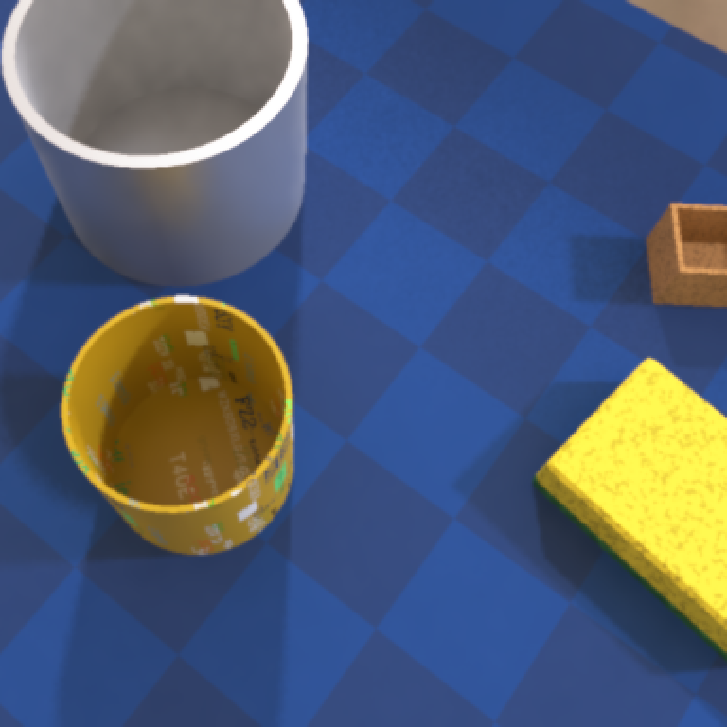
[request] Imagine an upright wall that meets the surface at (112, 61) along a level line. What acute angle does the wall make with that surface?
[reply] 0 degrees
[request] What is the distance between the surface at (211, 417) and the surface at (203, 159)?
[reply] 11.0 centimeters
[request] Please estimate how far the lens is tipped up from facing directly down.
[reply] 23 degrees
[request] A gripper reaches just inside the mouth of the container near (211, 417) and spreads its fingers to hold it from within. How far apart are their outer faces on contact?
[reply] 7.3 centimeters
